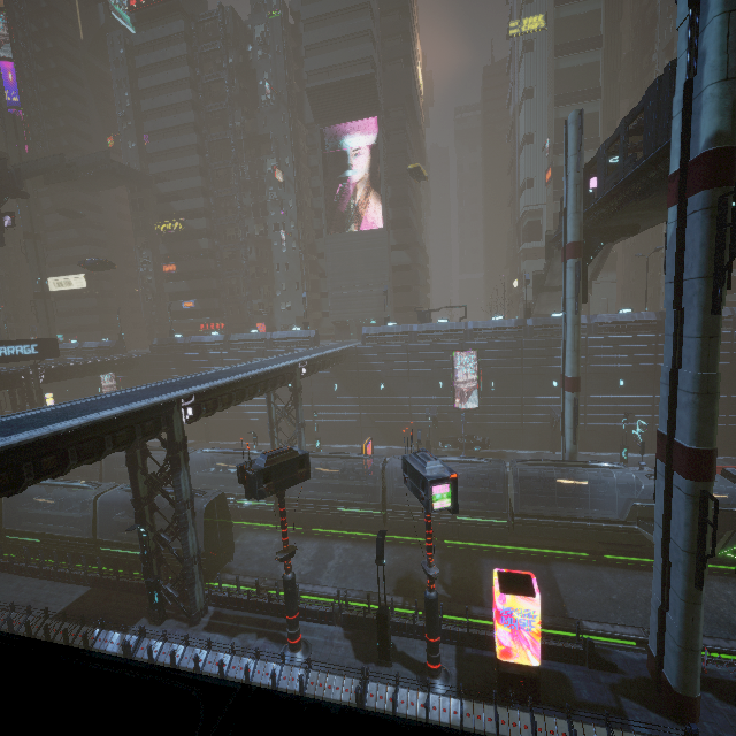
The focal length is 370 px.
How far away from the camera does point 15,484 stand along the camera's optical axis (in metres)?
11.3

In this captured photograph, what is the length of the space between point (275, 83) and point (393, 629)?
66.1 meters

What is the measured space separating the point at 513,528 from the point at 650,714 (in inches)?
423

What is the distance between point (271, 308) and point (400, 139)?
31.1 meters

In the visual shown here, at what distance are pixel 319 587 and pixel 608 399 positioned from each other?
32619mm

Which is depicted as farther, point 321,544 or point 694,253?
point 321,544

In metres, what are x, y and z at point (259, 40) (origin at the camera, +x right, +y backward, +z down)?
(-15.54, -52.62, -46.79)

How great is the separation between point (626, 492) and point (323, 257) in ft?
158

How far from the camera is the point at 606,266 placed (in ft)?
172

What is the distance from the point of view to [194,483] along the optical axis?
101ft

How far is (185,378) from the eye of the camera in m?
21.6

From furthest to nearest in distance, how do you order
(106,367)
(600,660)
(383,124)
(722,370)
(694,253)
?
(383,124), (106,367), (722,370), (600,660), (694,253)

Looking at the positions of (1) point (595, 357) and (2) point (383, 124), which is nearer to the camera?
(1) point (595, 357)

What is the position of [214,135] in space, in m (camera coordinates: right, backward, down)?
(-22.81, -54.69, -34.61)

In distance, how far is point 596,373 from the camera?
121 feet

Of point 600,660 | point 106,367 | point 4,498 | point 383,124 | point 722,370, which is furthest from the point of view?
point 383,124

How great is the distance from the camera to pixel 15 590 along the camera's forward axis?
874 inches

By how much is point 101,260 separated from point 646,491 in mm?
57993

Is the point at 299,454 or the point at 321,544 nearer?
the point at 299,454

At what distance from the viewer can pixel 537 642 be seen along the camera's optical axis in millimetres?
15875

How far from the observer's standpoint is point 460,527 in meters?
24.5

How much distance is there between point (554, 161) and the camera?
4991 centimetres

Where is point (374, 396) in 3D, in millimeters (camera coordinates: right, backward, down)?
(746, -43406, 3323)
